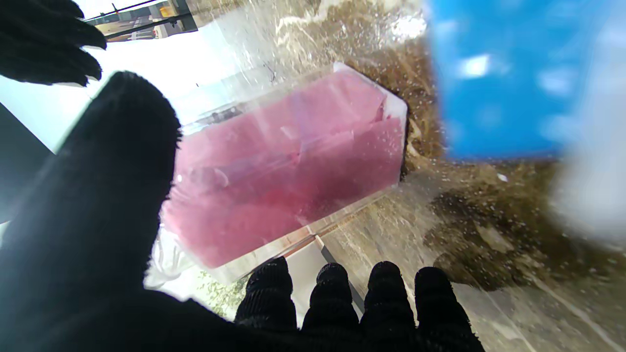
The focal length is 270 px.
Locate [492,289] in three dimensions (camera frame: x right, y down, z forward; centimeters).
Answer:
(8.3, 5.1, 12.5)

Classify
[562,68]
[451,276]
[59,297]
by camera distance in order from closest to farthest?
[59,297]
[562,68]
[451,276]

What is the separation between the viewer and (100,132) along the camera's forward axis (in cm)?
5.0

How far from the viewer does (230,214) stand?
0.096 m

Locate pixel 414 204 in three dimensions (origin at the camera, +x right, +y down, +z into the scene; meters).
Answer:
(0.055, 0.013, 0.151)

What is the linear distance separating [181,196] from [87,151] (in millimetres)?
43

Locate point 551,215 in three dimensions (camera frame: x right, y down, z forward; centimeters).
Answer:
(7.4, 1.1, 8.3)

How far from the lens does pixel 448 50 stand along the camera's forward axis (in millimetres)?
87

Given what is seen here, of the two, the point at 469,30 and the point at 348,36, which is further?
the point at 348,36

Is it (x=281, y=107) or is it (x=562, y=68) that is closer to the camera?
(x=562, y=68)

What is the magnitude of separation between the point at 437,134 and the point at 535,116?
3.7 cm

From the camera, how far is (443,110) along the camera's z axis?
10.1 cm

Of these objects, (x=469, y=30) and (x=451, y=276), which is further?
(x=451, y=276)

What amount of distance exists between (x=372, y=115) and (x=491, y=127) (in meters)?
0.044

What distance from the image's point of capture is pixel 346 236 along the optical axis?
306 millimetres

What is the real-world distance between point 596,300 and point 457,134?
0.225 ft

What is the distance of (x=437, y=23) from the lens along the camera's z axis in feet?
0.282

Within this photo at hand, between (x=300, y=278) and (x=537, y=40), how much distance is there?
56.1cm

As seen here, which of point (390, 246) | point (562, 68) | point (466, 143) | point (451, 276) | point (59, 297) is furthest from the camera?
point (390, 246)

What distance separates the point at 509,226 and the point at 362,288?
298 millimetres

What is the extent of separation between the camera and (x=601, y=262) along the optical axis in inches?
3.00

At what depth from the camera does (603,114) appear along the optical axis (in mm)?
60

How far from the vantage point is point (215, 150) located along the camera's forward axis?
100 millimetres
